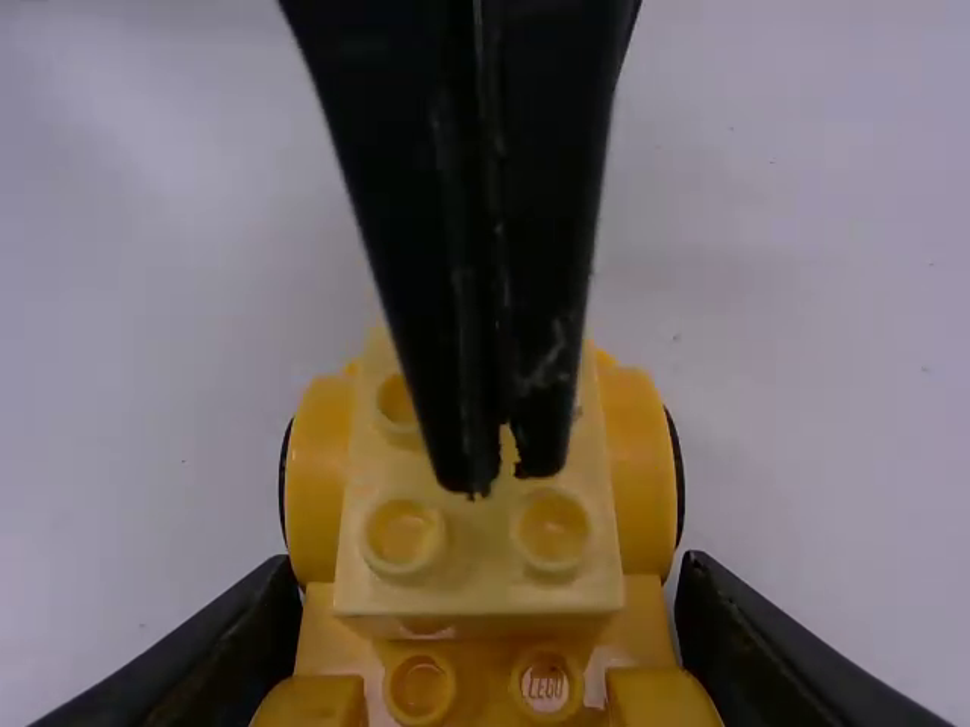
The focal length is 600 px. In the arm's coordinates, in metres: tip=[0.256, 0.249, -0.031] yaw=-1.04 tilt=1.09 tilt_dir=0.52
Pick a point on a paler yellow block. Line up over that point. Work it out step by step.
Paler yellow block: pixel (473, 565)
Going straight down, the gripper lands at: (491, 588)
Offset right in the picture ~ -0.001 m
Offset up in the picture ~ -0.006 m (measured parallel to the ground, though from here the point appears above the landing spot)
Picture right, in the arm's axes = (cos(yaw), sin(yaw)) = (cos(-1.04), sin(-1.04)) = (0.506, -0.862)
Picture up, in the arm's axes = (-sin(yaw), cos(yaw)) = (0.862, 0.506)
Move = offset right * picture right + offset up * picture up = -0.001 * (0.506, -0.862) + (-0.006) * (0.862, 0.506) = (-0.006, -0.002) m
New position = tip + move = (0.256, 0.249) + (-0.006, -0.002) = (0.250, 0.247) m
Distance to move = sqrt((-0.006)**2 + (-0.002)**2) = 0.006 m
Lined up already (within 0.02 m)? 0.006 < 0.02, so yes
